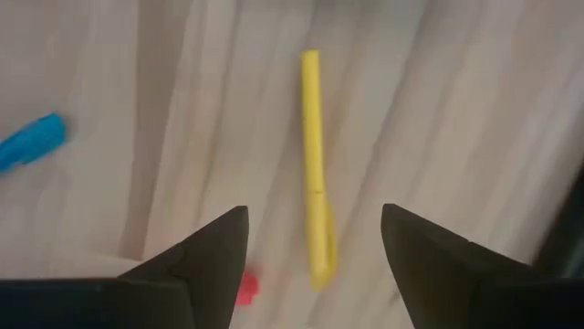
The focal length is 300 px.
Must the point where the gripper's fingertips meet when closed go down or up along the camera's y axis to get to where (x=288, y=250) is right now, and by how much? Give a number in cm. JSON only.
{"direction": "down", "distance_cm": 3.4}

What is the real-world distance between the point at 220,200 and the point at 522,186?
0.193 metres

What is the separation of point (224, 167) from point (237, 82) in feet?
0.156

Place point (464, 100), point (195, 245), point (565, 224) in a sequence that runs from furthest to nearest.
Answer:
point (565, 224), point (464, 100), point (195, 245)

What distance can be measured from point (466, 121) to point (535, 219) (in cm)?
8.9

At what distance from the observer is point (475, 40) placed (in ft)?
0.538

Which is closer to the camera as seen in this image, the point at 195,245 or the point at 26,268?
the point at 195,245

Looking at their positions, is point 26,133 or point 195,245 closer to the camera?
point 195,245

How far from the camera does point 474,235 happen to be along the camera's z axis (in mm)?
196

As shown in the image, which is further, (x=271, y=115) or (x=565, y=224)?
(x=565, y=224)

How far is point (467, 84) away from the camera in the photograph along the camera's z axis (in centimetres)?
17.0

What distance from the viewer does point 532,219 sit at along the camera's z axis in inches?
7.74

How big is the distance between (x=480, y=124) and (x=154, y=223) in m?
0.203

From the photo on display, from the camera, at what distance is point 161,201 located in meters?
0.171

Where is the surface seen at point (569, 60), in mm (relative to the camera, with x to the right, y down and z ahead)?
(165, -62, 172)

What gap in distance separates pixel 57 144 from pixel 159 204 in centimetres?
6.0

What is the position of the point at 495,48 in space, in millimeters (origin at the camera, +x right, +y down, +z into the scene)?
(117, -67, 166)

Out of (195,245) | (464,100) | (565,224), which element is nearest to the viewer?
(195,245)

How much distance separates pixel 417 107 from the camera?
17.1cm

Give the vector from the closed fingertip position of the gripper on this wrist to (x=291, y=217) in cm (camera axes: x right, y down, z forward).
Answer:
(-0.9, 1.2, 7.1)

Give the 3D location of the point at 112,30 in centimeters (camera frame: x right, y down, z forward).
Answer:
(-8.8, -6.8, 14.7)

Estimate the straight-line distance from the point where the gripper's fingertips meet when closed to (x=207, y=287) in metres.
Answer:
0.054

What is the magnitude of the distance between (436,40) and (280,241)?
147 millimetres

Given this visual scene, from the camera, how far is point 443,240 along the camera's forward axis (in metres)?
0.075

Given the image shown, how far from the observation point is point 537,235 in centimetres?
20.0

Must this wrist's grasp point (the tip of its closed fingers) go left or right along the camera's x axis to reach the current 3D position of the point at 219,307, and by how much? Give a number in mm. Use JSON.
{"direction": "left", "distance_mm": 28}

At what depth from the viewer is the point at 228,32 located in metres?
0.152
